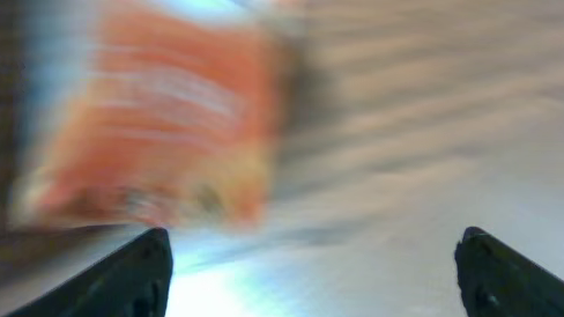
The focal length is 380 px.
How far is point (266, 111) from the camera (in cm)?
12.7
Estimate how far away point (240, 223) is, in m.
0.123
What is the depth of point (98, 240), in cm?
10.2
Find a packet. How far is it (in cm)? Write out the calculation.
Pixel: (161, 23)
Endpoints: (28, 63), (283, 80)
Size in the image = √((283 - 28)² + (80 - 63)²) = 256 px
Actual size ≈ 7.1 cm
Depth = focal length × actual size / size in the image = 380 × 7.1 / 256 = 10.5 cm
